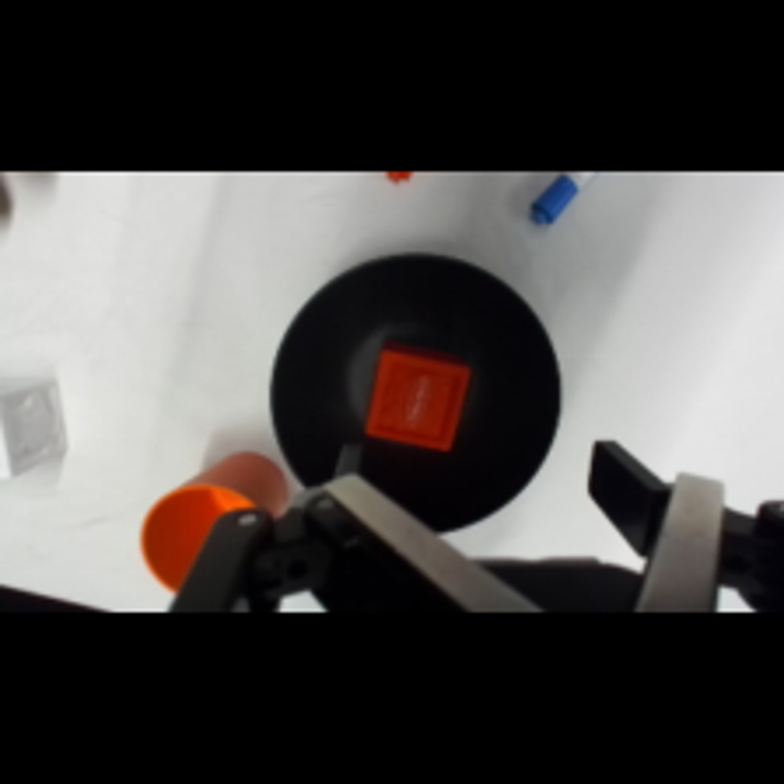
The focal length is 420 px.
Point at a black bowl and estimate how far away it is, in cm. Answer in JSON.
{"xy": [327, 362], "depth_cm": 29.1}
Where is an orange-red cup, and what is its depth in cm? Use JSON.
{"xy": [176, 526], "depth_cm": 28.0}
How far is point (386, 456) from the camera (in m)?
0.31
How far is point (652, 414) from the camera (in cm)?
32.7
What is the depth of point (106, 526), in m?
0.34
